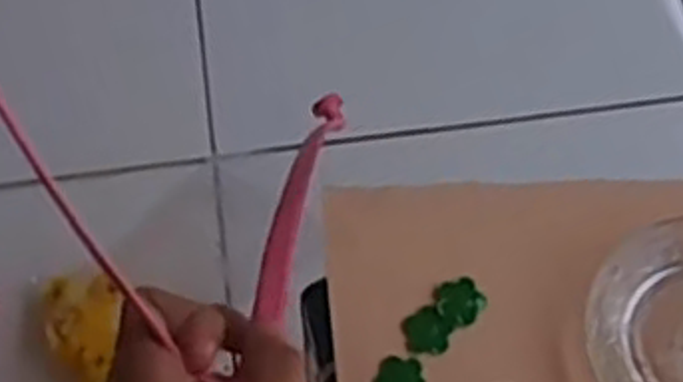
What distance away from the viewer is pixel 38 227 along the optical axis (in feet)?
2.640

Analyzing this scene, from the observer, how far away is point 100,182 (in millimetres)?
812

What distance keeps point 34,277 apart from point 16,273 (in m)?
0.013

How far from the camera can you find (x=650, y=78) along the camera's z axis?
0.881 m

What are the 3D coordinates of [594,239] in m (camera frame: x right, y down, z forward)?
(0.122, 0.023, 0.538)

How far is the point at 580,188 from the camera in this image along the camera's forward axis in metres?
0.546

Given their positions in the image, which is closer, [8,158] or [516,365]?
[516,365]

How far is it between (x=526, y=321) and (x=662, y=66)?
42.1 centimetres

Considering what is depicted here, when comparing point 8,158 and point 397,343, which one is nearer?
point 397,343

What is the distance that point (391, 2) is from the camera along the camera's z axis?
91.8 cm

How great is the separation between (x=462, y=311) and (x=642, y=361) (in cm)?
8.5

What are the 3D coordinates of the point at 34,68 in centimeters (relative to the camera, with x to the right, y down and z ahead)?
(-23.3, -9.3, 84.5)

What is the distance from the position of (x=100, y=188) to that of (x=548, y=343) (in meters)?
0.401

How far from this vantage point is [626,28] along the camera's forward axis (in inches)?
35.53

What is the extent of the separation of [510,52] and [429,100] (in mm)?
82

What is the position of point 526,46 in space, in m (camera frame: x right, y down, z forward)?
(0.152, -0.118, 0.906)

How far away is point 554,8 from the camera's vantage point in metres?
0.918

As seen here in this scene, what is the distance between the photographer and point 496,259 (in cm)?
54.0

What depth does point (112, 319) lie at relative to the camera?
77.8 cm

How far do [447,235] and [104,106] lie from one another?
384 mm
